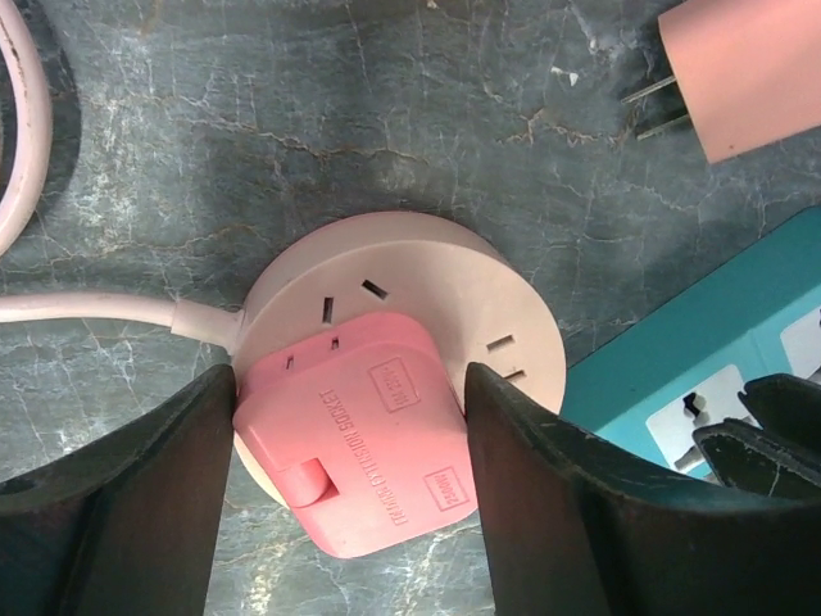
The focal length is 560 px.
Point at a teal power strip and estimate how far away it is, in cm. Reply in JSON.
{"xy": [784, 313], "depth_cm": 16.9}
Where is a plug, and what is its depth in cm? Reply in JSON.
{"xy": [349, 420], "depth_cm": 13.8}
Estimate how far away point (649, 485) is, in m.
0.07
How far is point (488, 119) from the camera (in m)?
0.16
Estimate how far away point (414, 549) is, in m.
0.23
